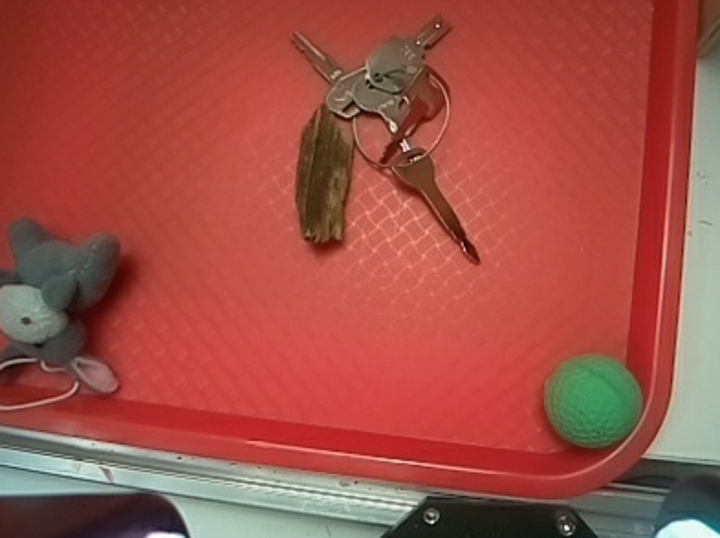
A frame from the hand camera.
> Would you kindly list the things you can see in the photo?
I can see a bunch of keys on a ring, a brown piece of wood, a grey plush toy and a green ball on a red tray.
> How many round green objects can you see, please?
There is one round green object.
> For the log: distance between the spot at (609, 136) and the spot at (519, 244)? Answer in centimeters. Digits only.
7.0
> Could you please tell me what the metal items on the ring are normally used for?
Opening locks
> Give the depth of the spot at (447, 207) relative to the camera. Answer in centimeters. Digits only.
28.9
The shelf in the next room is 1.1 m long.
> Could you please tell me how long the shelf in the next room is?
1.1 m
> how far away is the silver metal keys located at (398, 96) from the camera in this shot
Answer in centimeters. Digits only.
29.6
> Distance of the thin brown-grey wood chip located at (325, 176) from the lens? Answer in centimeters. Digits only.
28.3
